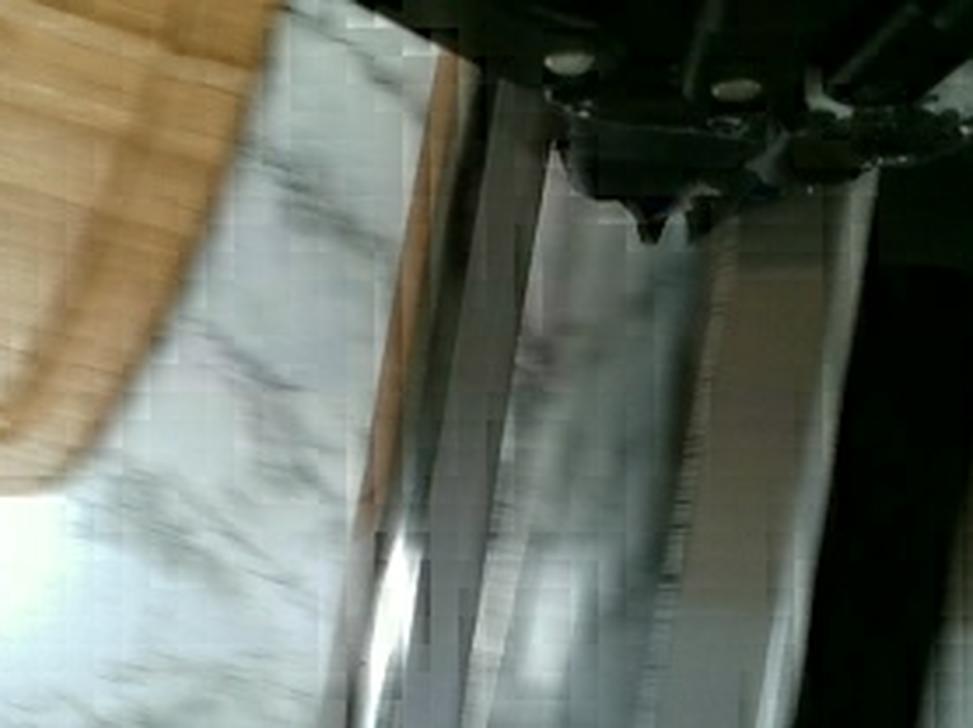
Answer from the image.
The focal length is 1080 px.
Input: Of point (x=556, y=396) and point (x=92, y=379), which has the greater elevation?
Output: It's point (x=556, y=396).
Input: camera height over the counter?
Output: The camera is at 0.339 metres.
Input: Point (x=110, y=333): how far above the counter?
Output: Its height is 0.020 metres.
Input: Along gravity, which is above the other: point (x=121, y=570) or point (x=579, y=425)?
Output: It's point (x=579, y=425).
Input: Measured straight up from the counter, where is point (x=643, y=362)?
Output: It's 0.052 metres up.
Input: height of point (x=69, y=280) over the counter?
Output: It's 0.020 metres up.
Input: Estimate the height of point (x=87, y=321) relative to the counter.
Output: Its height is 0.020 metres.
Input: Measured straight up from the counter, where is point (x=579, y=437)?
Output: It's 0.047 metres up.
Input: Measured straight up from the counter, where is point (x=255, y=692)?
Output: Its height is 0.000 metres.
